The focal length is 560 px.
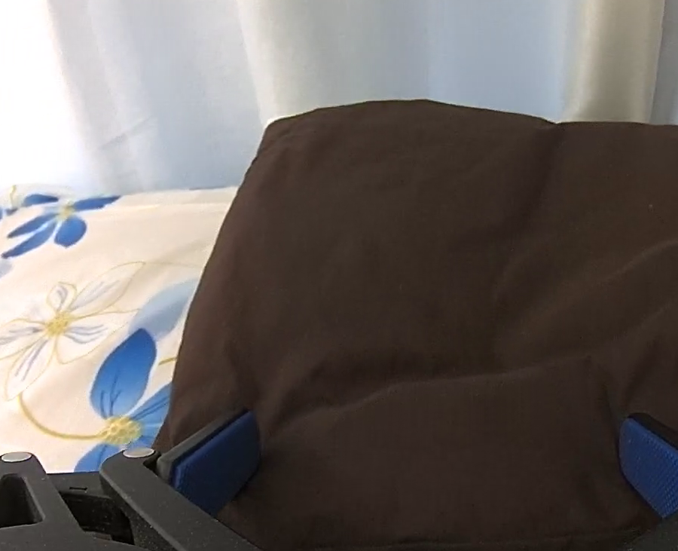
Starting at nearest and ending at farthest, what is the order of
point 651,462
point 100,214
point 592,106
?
point 651,462, point 592,106, point 100,214

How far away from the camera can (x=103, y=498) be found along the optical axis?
8.8 centimetres

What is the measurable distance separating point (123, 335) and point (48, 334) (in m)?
0.055

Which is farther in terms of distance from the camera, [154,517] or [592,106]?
[592,106]

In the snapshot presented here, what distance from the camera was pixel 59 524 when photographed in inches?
2.81

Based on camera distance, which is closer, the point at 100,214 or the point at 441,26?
the point at 441,26

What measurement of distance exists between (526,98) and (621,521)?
277mm

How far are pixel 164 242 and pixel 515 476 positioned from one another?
0.255m

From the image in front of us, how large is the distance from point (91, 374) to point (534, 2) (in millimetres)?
309

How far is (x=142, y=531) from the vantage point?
3.16 inches

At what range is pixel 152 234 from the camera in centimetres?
33.9

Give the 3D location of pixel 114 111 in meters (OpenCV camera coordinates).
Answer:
(-0.183, -0.128, 0.414)

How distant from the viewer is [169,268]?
30.0cm

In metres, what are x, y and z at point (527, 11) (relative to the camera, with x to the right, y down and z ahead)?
(0.106, -0.157, 0.296)

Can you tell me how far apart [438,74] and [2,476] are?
32.3 cm

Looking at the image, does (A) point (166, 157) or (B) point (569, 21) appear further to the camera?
(A) point (166, 157)

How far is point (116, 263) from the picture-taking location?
32.0cm

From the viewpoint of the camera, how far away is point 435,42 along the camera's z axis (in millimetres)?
324

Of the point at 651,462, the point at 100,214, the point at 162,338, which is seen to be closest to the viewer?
the point at 651,462

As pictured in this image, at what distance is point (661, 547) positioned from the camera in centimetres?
6.0

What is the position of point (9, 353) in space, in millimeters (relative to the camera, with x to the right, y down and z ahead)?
(-183, 40, 270)

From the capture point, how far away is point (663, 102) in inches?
12.45

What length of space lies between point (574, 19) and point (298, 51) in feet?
0.565
